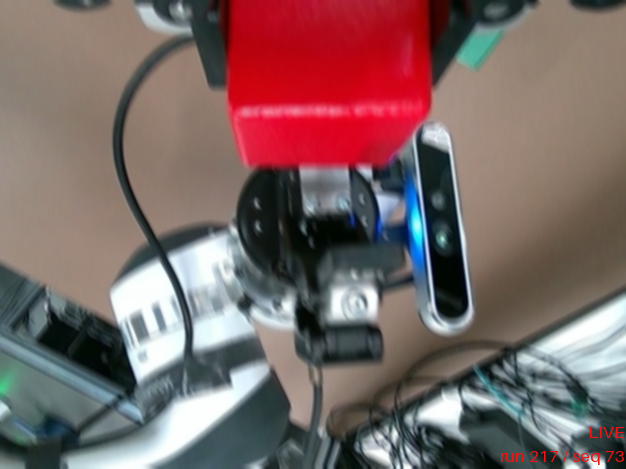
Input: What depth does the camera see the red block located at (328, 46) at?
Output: Around 129 millimeters.
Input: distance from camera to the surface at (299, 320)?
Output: I'd say 222 millimeters.
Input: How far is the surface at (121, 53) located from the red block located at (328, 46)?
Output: Close to 601 millimeters.
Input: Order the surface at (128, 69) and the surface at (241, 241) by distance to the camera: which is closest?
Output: The surface at (241, 241) is closer.
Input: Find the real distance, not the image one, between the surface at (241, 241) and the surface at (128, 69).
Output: About 462 millimeters apart.
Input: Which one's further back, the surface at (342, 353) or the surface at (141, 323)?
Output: The surface at (141, 323) is the farther one.
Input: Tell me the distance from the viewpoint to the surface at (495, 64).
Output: Maybe 514 millimeters.
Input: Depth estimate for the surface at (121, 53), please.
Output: About 652 millimeters.
